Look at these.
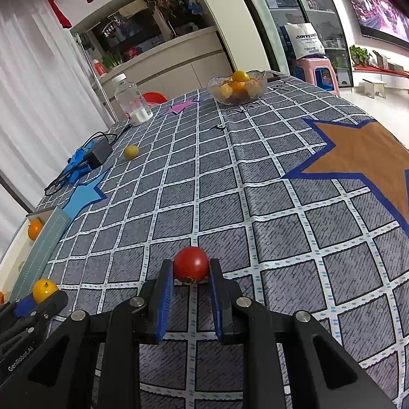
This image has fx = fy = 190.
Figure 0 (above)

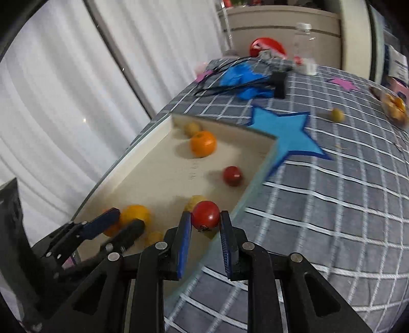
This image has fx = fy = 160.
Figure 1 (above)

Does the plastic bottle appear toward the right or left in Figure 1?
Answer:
Right
